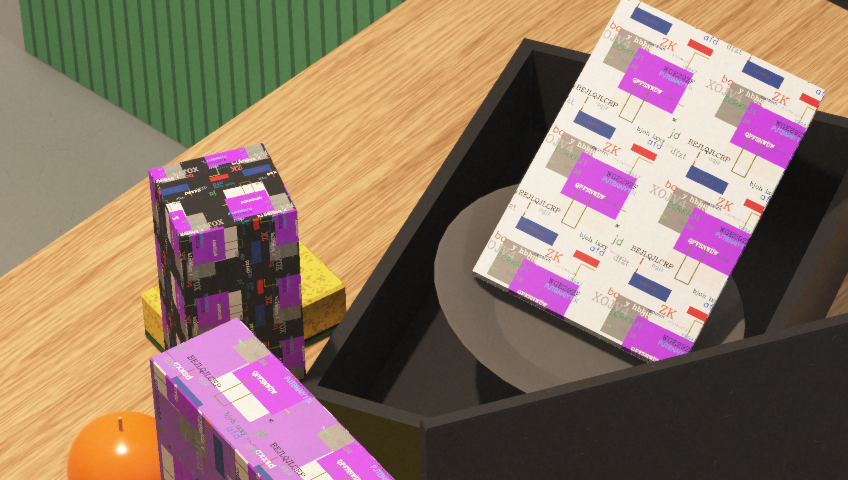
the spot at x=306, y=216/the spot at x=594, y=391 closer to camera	The spot at x=594, y=391
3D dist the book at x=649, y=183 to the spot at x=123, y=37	1.44 meters
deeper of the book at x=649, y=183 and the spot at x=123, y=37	The spot at x=123, y=37
